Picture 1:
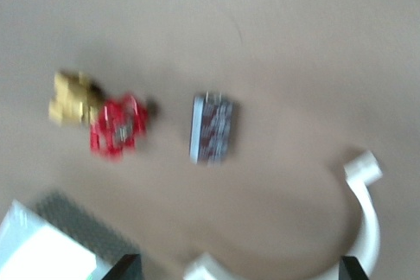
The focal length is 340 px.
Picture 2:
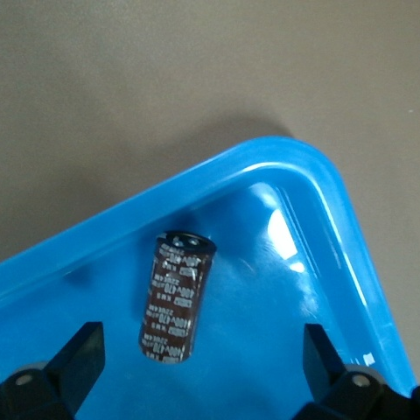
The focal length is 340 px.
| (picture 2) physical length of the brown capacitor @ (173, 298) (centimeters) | 6.5 |
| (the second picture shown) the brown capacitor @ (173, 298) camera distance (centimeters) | 16.0 |
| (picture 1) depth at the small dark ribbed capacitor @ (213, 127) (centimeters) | 25.9 |
